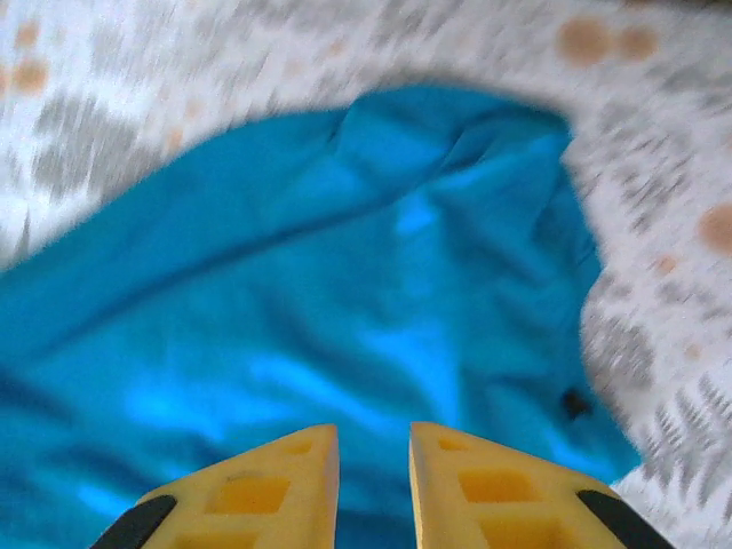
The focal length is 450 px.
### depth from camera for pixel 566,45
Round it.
That's 14 inches.

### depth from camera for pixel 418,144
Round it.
That's 13 inches.

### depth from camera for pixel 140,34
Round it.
That's 15 inches.

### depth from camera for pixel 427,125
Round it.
That's 13 inches.

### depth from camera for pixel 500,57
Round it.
That's 14 inches.

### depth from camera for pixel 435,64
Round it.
That's 14 inches.

